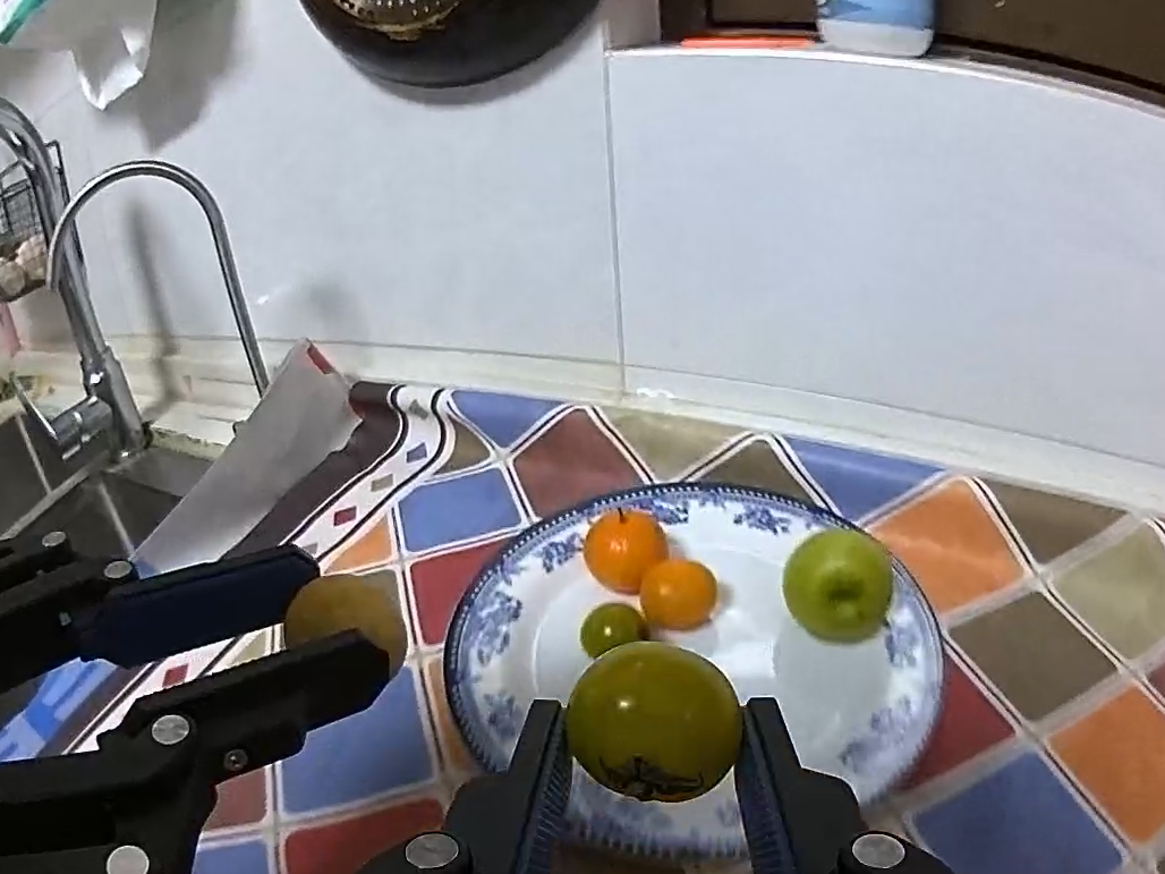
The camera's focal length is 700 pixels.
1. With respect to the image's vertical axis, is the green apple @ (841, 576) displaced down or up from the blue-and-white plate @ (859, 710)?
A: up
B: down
A
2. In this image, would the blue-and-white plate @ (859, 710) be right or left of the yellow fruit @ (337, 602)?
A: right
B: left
A
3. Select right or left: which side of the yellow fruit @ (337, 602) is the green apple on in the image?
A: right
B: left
A
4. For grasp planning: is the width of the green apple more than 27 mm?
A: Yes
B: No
A
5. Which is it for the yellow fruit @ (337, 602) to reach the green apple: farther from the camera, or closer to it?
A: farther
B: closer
A
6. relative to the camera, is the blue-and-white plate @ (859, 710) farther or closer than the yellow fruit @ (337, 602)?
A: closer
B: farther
B
